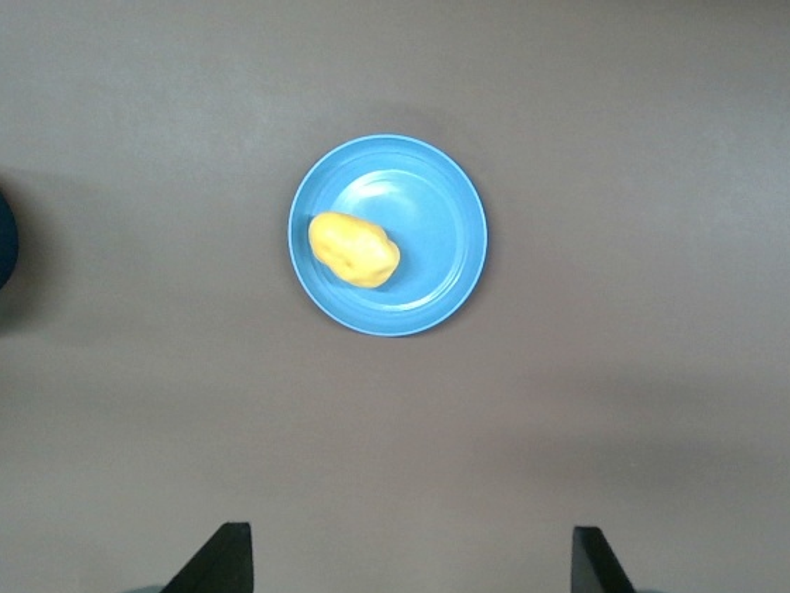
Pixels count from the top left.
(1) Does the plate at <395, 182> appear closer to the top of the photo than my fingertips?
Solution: yes
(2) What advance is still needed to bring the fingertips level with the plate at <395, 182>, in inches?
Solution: 16.0 inches
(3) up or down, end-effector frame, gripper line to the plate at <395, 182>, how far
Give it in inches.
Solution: 6.8 inches up
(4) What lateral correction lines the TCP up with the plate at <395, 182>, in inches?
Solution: 1.7 inches left
